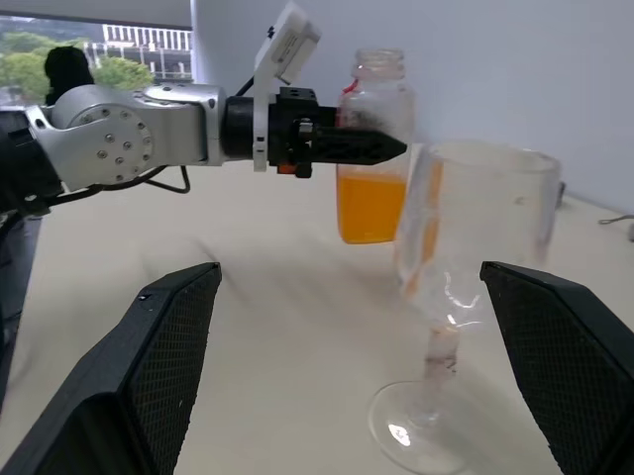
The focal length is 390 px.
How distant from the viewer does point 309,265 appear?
1.366 ft

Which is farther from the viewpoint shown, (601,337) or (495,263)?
(495,263)

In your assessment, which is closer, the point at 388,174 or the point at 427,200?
the point at 427,200

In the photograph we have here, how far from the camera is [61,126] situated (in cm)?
26.8

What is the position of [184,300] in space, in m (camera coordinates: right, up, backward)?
(-0.026, -0.012, -0.079)

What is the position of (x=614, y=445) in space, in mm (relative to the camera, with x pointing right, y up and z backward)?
(50, -34, -64)

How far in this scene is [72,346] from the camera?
0.959 ft

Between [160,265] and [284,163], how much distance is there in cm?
17.5

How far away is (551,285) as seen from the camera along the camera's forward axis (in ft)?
0.258

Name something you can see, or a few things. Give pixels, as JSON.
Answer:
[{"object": "orange drink", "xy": [368, 205]}]

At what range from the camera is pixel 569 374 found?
0.070 meters

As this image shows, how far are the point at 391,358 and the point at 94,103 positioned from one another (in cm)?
28.5

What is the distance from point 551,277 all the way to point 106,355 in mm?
89

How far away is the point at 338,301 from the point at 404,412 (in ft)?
0.410

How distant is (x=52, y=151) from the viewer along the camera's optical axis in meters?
0.263

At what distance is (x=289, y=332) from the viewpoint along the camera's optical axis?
0.321 m

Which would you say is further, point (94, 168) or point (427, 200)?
point (94, 168)

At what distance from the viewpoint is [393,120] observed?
0.319 meters
